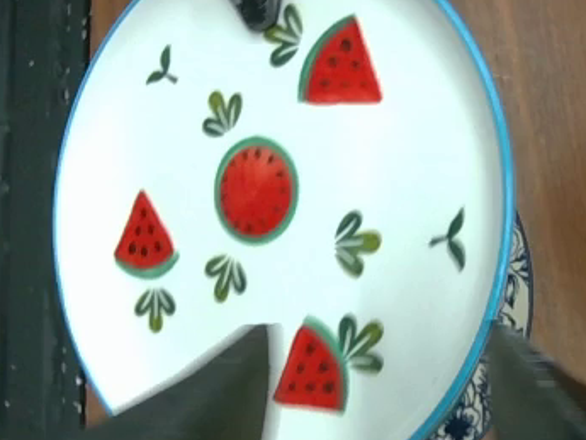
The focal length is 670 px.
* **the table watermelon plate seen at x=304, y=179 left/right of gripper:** Left.
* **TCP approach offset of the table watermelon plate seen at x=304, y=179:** 0.095 m.
